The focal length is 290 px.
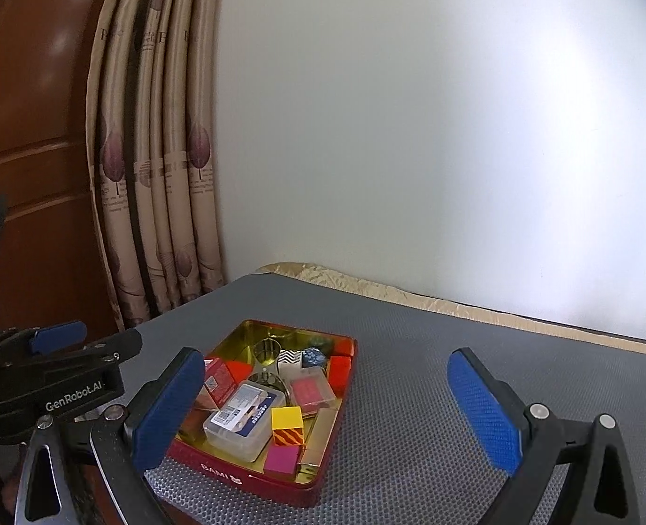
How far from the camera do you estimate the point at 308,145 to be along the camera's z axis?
2.254 feet

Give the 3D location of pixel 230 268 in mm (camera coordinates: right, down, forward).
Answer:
(-324, 22, 984)

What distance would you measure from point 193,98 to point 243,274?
0.616 meters

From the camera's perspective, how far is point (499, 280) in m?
0.552

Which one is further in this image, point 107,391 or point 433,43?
point 433,43

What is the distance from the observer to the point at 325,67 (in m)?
0.593

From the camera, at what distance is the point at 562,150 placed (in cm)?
39.8

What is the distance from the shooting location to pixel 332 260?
759mm

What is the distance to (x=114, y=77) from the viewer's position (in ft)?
1.722

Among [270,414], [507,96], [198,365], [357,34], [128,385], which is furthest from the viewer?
[357,34]

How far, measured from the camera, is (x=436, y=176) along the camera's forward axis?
55.8 cm

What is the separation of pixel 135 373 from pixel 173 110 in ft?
2.425

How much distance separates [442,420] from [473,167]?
1.544 ft

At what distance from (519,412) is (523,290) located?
1.983 ft

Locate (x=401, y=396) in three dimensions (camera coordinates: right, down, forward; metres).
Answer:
(0.108, 0.183, 0.357)

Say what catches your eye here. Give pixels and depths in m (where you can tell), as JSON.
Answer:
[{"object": "pink cube", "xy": [281, 459], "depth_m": 0.236}, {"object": "grey mat", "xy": [422, 417], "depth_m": 0.317}, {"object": "red tin box", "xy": [253, 476], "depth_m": 0.195}, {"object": "yellow cube", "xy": [287, 424], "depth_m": 0.251}, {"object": "clear plastic case", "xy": [243, 419]}, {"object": "white wall", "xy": [422, 135], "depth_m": 0.544}]

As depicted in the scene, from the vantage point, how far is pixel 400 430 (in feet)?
0.983

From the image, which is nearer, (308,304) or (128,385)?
(128,385)
